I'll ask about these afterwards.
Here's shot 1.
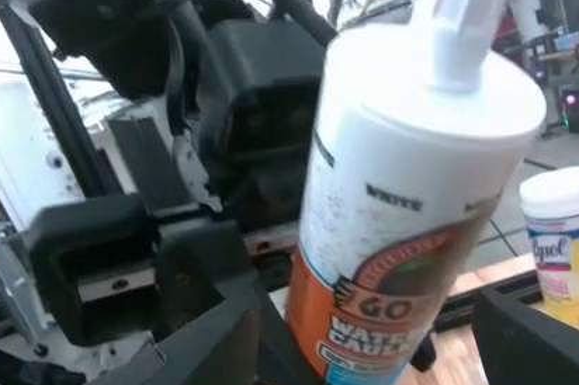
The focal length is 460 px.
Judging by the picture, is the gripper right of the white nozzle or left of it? left
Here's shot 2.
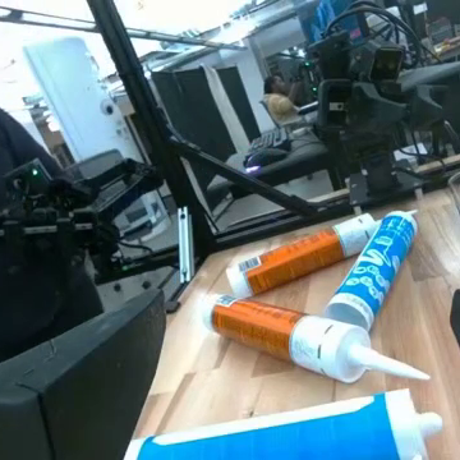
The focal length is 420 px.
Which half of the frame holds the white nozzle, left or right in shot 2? right
